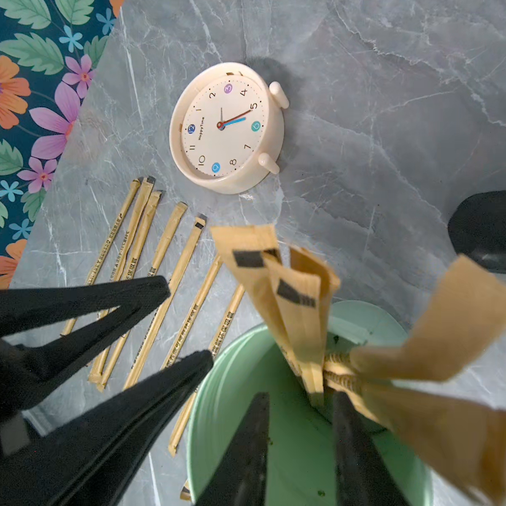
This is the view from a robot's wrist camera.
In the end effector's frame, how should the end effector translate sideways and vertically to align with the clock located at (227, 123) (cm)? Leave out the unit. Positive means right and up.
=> (-7.1, 6.2)
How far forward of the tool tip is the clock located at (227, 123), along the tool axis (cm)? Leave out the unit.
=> 25.8
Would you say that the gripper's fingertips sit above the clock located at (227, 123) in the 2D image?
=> no
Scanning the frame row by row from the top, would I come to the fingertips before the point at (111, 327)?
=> no
